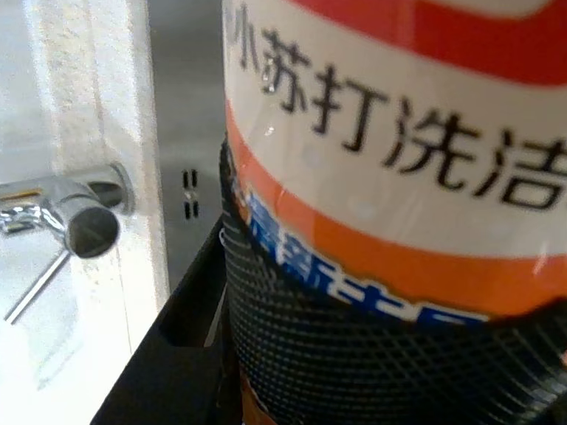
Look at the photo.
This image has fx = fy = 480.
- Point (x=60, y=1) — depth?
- 17.0 inches.
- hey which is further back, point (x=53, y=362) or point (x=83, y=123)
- Point (x=53, y=362).
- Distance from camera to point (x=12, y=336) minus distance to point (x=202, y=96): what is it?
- 3.3 inches.
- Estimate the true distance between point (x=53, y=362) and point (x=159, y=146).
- 11.8 inches.
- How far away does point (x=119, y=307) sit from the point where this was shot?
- 22.0 inches.
